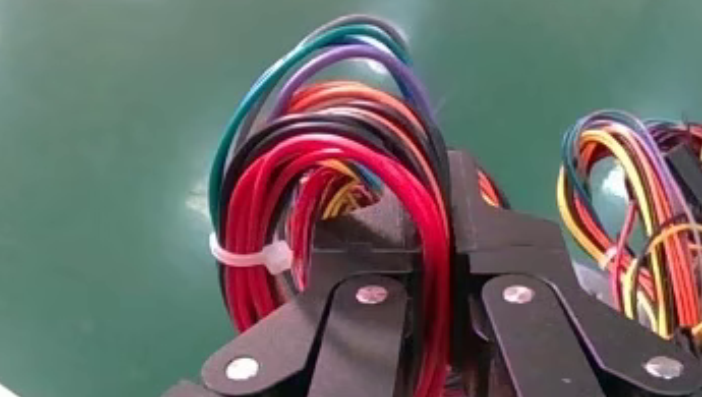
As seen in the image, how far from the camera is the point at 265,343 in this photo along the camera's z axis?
0.356 ft

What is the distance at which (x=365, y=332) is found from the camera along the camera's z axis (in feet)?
0.363

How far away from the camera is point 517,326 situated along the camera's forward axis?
109 mm

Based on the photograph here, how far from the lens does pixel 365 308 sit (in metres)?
0.116
